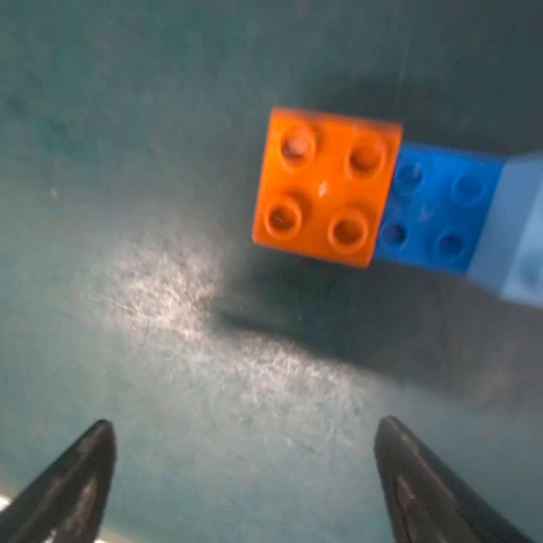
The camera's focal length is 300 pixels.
**Suppose the dark blue brick near <437, 206> moved straight down the image without any sideways drift. Would it end up in the right half of the frame?**
yes

**Which way, left or right, would the orange brick near <326, 188> travel in the picture if someone kicked it straight at the dark blue brick near <437, 206>?**
right

